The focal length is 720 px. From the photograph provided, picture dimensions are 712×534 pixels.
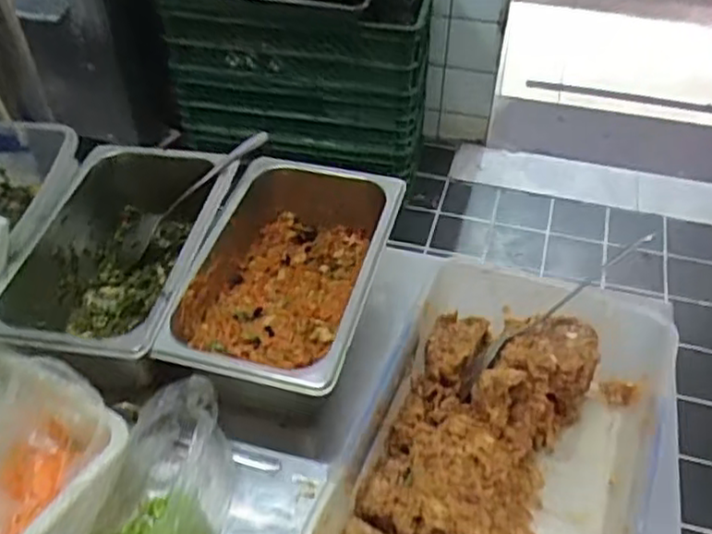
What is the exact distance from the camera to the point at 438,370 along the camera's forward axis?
0.612 metres

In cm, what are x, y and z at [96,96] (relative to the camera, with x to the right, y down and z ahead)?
(-60.8, -39.9, 167.3)

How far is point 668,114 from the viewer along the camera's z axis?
6.915 feet

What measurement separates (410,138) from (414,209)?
0.195 meters

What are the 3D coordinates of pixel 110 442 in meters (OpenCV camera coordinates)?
(-0.181, 0.130, 0.527)

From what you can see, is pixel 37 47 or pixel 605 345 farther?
pixel 37 47

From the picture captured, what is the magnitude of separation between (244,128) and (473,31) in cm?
62.0

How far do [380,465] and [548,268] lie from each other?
1286mm

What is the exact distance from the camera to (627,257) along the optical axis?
1751 millimetres

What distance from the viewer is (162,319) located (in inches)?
22.48

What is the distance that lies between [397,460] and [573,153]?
1602 millimetres

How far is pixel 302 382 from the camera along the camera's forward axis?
1.756ft

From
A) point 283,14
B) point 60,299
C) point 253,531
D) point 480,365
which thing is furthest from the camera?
point 283,14

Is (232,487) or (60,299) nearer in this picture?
(232,487)

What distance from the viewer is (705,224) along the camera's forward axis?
1.791 meters

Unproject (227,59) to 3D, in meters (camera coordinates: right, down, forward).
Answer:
(-0.295, -0.477, 1.649)

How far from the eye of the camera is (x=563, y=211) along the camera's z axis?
1.856 m

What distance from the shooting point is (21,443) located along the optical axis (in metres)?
0.517

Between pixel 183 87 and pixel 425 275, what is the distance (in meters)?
1.213

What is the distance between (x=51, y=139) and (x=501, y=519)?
0.585 meters

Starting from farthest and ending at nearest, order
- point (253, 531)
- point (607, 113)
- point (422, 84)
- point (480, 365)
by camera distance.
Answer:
point (607, 113) > point (422, 84) > point (480, 365) > point (253, 531)

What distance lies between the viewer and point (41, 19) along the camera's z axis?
1546 mm
